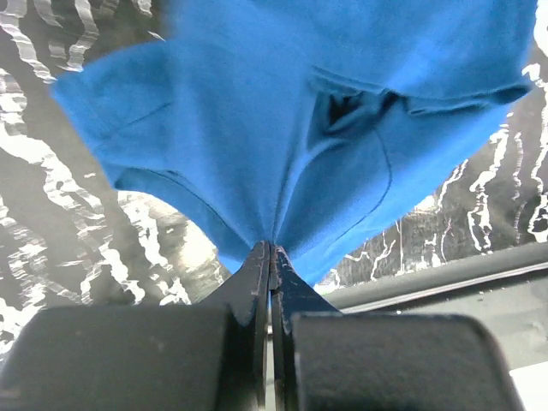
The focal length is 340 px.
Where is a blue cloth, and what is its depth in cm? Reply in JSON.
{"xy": [294, 123], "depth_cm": 20.2}
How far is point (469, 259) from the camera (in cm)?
31.5
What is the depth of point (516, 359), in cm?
37.1
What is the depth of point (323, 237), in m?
0.198
